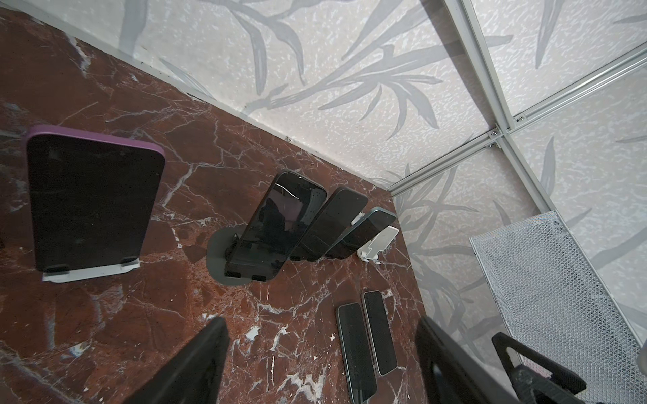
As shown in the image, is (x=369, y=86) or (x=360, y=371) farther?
(x=369, y=86)

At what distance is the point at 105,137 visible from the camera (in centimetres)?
15.2

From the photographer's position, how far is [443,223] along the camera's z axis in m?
0.748

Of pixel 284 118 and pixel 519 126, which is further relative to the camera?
pixel 519 126

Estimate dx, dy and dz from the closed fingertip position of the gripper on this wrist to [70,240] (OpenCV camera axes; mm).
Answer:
(-209, -20, 95)

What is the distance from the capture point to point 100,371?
0.691 feet

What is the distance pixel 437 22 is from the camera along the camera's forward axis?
409 mm

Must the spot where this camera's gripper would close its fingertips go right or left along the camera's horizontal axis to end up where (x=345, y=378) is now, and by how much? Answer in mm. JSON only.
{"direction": "right", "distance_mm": 41}

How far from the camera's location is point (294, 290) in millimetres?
393

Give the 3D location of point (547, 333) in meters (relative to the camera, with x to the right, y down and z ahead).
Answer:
(0.488, 0.269, 0.491)

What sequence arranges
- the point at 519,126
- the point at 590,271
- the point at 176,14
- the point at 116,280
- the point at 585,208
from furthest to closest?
the point at 519,126 → the point at 585,208 → the point at 590,271 → the point at 176,14 → the point at 116,280

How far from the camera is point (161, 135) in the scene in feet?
1.110

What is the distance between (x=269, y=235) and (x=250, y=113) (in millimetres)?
332

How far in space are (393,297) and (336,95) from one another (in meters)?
0.488

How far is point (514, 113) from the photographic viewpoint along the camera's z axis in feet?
2.076

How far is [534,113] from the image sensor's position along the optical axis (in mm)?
615

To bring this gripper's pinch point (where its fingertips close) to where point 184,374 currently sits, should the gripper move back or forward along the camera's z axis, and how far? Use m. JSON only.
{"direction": "back", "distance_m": 0.028}

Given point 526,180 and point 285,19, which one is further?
point 526,180

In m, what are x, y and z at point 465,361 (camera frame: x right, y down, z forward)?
(0.043, 0.045, 0.068)

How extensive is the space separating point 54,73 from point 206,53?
19.4 cm

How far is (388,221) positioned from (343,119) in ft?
0.907

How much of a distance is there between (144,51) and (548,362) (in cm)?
67.8

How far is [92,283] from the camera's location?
229 mm

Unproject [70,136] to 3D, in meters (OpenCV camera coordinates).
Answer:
(-0.156, -0.037, 0.140)

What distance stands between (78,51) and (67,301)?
0.305 metres

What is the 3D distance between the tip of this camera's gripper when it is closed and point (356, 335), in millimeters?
401

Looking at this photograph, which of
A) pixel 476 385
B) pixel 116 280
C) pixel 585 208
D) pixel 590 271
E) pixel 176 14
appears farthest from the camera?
pixel 585 208
